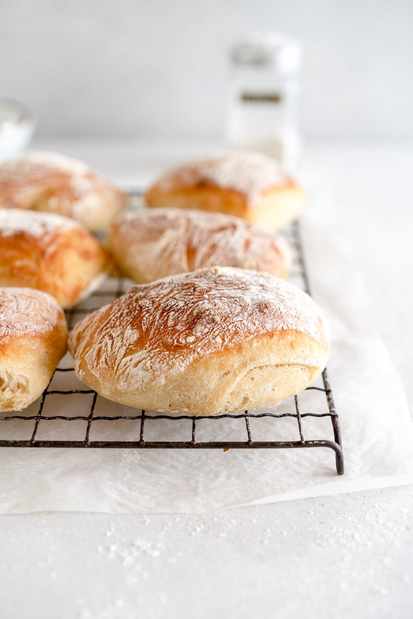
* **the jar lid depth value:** 749 mm
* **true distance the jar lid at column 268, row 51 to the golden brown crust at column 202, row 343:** 331 mm
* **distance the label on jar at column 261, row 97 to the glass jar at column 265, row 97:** 4 mm
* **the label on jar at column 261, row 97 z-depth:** 797 mm
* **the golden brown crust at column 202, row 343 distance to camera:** 514 mm
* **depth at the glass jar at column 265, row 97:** 797 mm
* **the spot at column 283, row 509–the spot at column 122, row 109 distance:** 507 mm
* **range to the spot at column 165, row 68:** 867 mm
